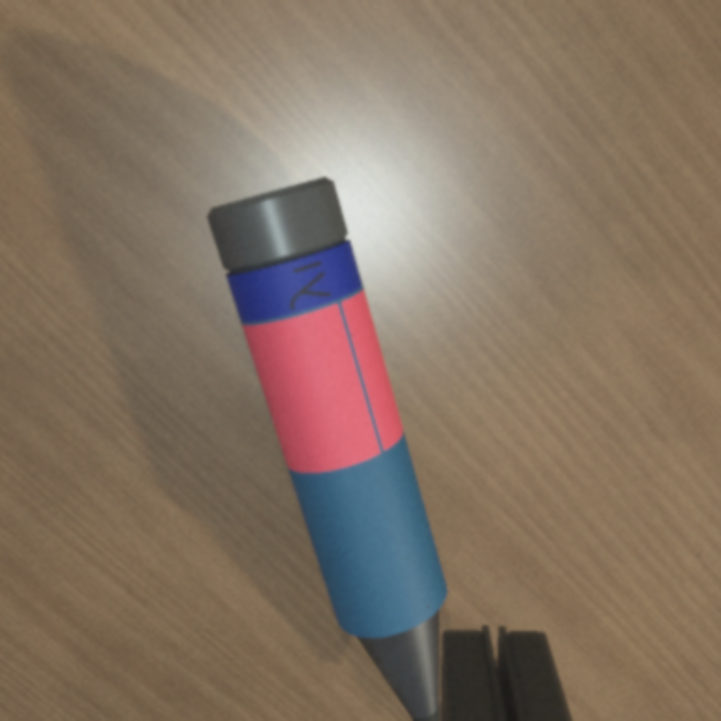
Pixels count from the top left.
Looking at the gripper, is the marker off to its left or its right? Left.
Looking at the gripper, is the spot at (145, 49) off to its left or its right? Left.
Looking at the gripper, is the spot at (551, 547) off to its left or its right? Right.
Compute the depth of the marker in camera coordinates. 110mm.
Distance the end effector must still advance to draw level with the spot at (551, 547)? 51mm.
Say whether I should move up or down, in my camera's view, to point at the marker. Up.
